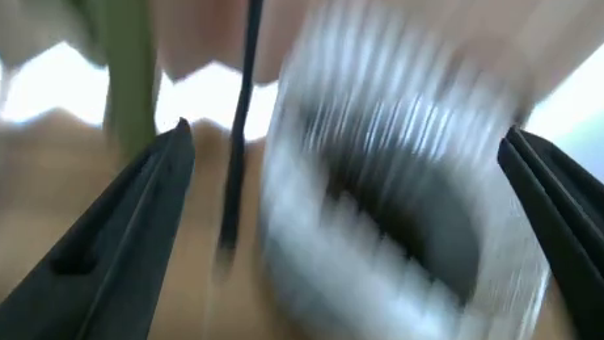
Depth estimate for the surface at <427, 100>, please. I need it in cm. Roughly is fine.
Close to 69 centimetres.
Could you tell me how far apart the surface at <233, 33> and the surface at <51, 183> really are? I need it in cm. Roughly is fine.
Straight line: 47 centimetres.
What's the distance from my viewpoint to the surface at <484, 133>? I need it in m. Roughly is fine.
0.61 metres from the camera.
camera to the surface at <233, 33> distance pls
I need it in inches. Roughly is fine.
Depth: 36 inches.
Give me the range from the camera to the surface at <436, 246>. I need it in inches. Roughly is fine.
Its depth is about 31 inches.
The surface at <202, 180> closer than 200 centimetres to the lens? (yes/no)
yes
